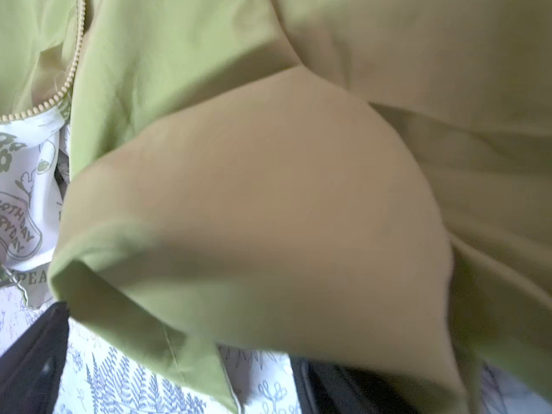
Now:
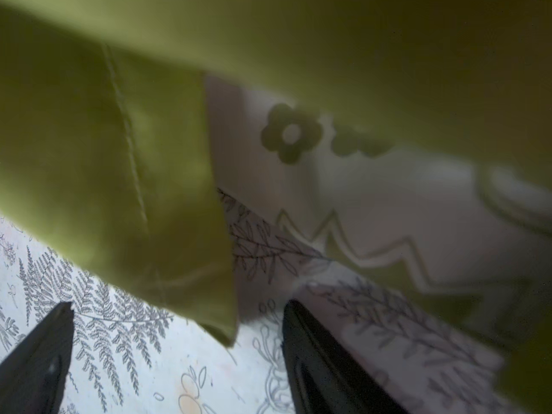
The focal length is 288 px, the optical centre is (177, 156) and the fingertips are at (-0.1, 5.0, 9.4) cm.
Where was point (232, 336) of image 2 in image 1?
[235, 406]
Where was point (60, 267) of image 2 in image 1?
[119, 369]
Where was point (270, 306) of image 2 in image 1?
[265, 386]
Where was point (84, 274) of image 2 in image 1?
[138, 373]
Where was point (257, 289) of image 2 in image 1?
[255, 374]
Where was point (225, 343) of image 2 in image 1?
[236, 413]
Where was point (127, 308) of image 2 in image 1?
[173, 400]
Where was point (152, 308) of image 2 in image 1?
[190, 397]
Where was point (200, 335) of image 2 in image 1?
[223, 412]
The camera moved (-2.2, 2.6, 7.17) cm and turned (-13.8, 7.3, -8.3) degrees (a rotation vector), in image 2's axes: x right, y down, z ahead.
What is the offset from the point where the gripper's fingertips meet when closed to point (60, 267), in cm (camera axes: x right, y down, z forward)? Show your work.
In image 1: (119, 369)
Lens distortion: small
Corrected for the turn = (119, 369) rotated by (13.8, -7.3, 8.3) degrees = (67, 271)
Disparity in x = 67 - 60 = 7 px, too small to triangulate
Estimated depth ~ 18.8 cm
Right of the camera ~ -7.7 cm
Down from the camera ~ 6.8 cm
Offset = (right, down, depth) - fingertips = (-7.7, 6.8, 18.8) - (-0.1, 5.0, 9.4) = (-7.6, 1.8, 9.4) cm
Would the fingertips close on that exact spot? no
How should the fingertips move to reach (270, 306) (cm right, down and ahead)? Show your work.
In image 1: (265, 386)
Lens distortion: small
Corrected for the turn = (265, 386) rotated by (13.8, -7.3, 8.3) degrees = (193, 292)
Disparity in x = 193 - 270 = -77 px
Pixels from centre = 193 - 177 = 16 px
Depth = (focal length * move right - pixels from centre * move ahead) / disparity = (288 * (-2.2) - 16 * 7.17) / (-77) = (-633.6 - 114.72) / (-77) = -748.32 / (-77) = 9.7 cm
Right of the camera ~ 3.1 cm
Down from the camera ~ 4.8 cm
Offset = (right, down, depth) - fingertips = (3.1, 4.8, 9.7) - (-0.1, 5.0, 9.4) = (3.2, -0.2, 0.3) cm
Would the fingertips close on that exact spot? maybe
